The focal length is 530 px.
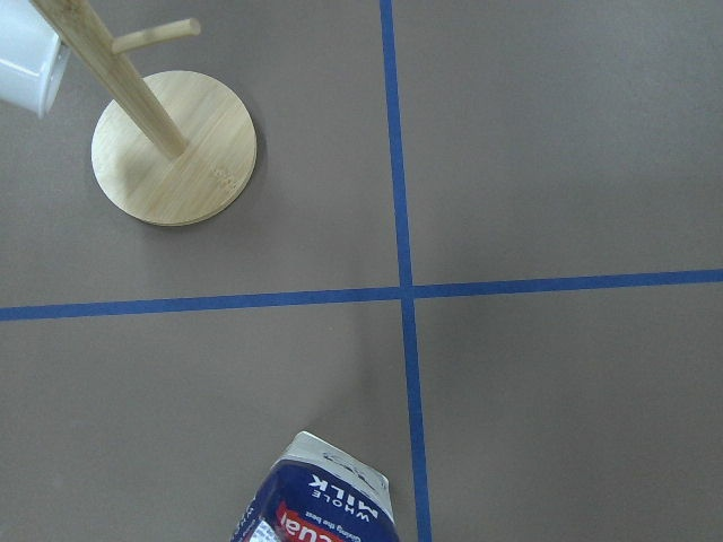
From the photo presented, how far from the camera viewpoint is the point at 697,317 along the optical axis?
403 millimetres

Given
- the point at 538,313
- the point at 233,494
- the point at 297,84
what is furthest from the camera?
the point at 297,84

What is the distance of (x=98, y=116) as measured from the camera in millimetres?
423

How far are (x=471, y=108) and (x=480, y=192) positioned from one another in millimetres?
71

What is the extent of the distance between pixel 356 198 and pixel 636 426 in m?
0.271

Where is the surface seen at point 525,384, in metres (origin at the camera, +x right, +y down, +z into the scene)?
(0.122, 0.082, 0.392)

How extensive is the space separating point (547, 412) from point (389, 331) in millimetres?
131

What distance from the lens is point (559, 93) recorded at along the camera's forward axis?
43.2cm

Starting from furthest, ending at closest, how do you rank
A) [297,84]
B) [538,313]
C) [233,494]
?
[297,84], [538,313], [233,494]

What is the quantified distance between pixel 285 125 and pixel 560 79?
0.755 feet

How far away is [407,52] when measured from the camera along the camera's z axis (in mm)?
437

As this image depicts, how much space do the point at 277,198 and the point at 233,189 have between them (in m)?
0.034

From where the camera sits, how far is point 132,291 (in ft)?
1.311

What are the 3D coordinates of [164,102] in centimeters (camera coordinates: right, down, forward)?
(-15.5, -13.5, 41.2)

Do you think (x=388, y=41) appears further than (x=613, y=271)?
Yes

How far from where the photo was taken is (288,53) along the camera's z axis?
0.435 meters

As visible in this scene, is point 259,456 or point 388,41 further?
point 388,41

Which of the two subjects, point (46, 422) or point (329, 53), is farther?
point (329, 53)

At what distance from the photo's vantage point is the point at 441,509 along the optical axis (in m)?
0.376

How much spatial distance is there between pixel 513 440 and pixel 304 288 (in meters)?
0.192

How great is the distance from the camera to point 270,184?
41.6 cm

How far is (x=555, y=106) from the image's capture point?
1.411ft

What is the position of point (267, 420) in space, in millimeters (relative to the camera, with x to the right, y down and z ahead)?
(-70, 107, 385)
